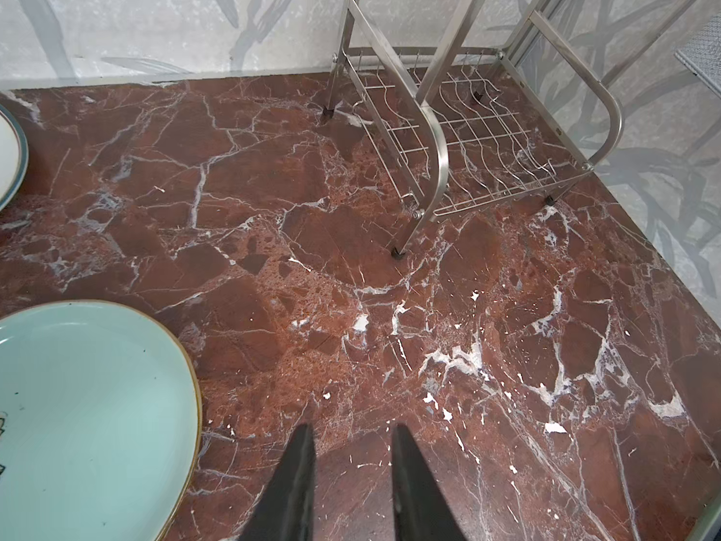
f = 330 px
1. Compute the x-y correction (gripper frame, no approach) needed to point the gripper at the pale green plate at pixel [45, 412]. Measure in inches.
left by 9.1 in, down by 4.6 in
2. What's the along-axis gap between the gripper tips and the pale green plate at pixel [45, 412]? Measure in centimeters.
approx. 10.5 cm
